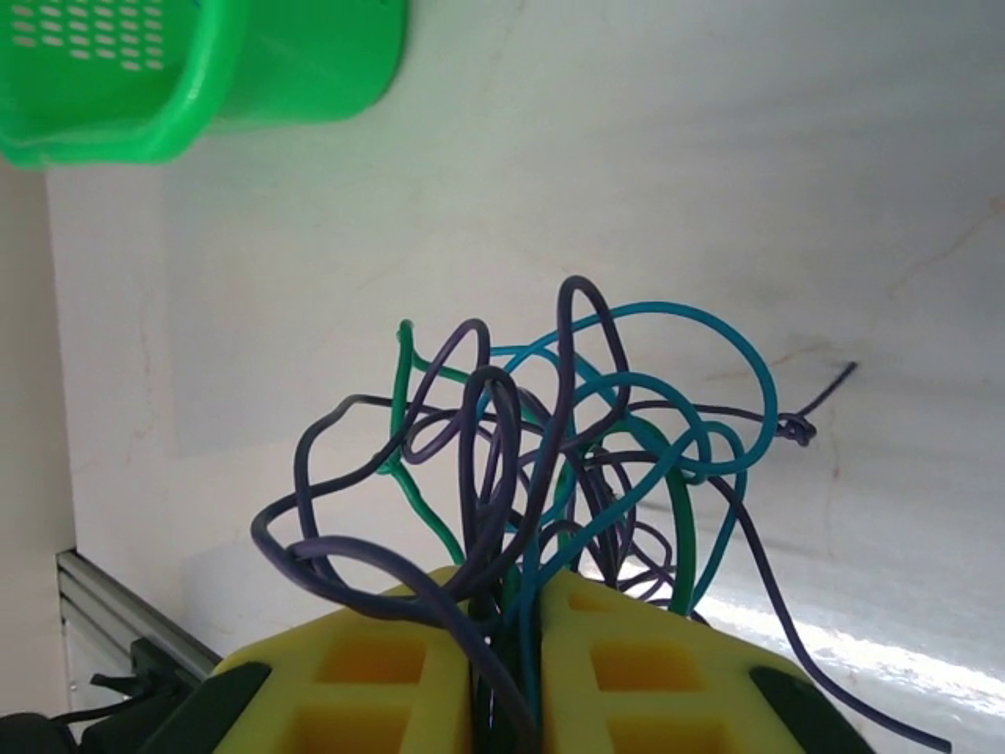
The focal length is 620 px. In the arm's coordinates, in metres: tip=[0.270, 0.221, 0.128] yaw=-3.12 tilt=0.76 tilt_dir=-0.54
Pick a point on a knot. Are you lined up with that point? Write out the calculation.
Knot: pixel (796, 428)
Going straight down, the gripper lands at: (751, 462)
Gap right in the picture ≈ 0.012 m
Gap up in the picture ≈ 0.013 m
Picture right, in the arm's axes = (cos(yaw), sin(yaw)) = (cos(-3.12), sin(-3.12)) = (-1.000, -0.022)
Picture up, in the arm's axes = (-sin(yaw), cos(yaw)) = (0.022, -1.000)
Move = gap right · picture right + gap up · picture up = 0.012 · (-1.000, -0.022) + 0.013 · (0.022, -1.000) = (-0.012, -0.013) m
Target = tip + move = (0.270, 0.221) + (-0.012, -0.013) = (0.258, 0.208) m
Length of the move = √((-0.012)² + (-0.013)²) = 0.018 m
Lined up (within 0.02 m)? 0.018 < 0.02, so yes
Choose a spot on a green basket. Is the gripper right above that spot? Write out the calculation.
Green basket: pixel (105, 79)
Going straight down, the gripper lands at: (751, 462)
Gap right in the picture ≈ -0.344 m
Gap up in the picture ≈ 0.176 m
Picture right, in the arm's axes = (cos(yaw), sin(yaw)) = (cos(-3.12), sin(-3.12)) = (-1.000, -0.022)
Picture up, in the arm's axes = (-sin(yaw), cos(yaw)) = (0.022, -1.000)
Move = gap right · picture right + gap up · picture up = -0.344 · (-1.000, -0.022) + 0.176 · (0.022, -1.000) = (0.348, -0.168) m
Target = tip + move = (0.270, 0.221) + (0.348, -0.168) = (0.618, 0.053) m
Length of the move = √(0.348² + (-0.168)²) = 0.386 m
Lined up (within 0.02 m)? 0.386 ≥ 0.02, so no
